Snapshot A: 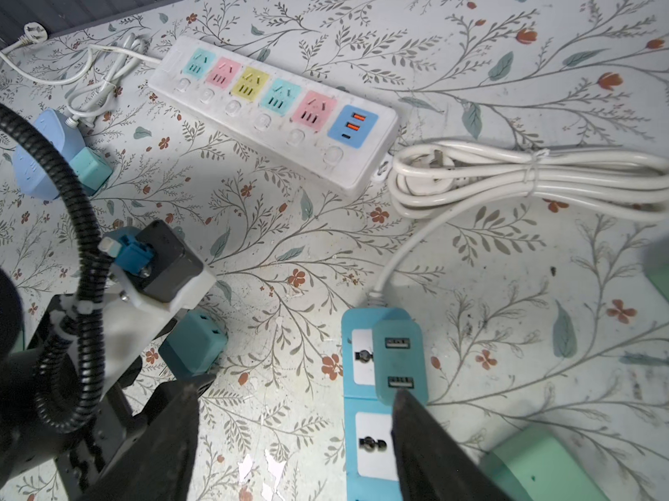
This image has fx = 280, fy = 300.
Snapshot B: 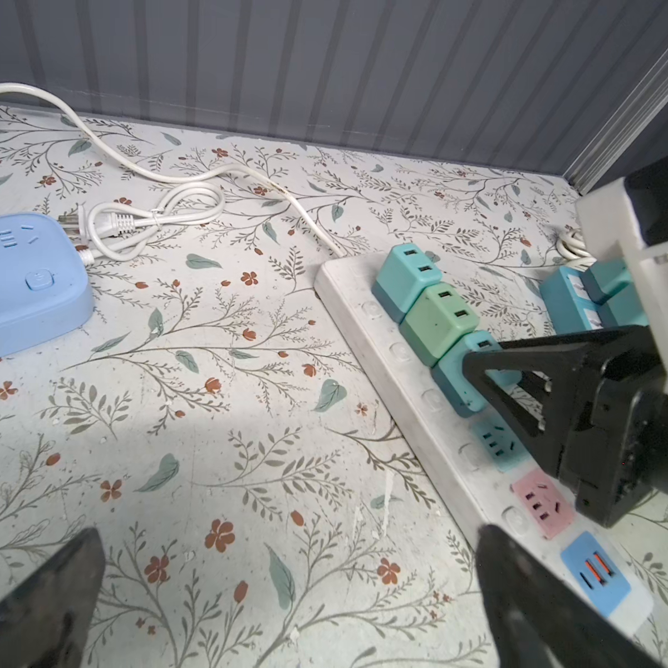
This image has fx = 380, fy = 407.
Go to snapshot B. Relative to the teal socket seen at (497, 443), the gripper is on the left.
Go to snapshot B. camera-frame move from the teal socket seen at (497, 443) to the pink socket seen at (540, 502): 1.8 centimetres right, 3.2 centimetres down and 1.8 centimetres back
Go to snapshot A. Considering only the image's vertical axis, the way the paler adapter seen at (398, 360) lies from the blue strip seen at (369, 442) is up.
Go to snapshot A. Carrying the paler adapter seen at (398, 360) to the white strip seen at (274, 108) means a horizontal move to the left in the frame.
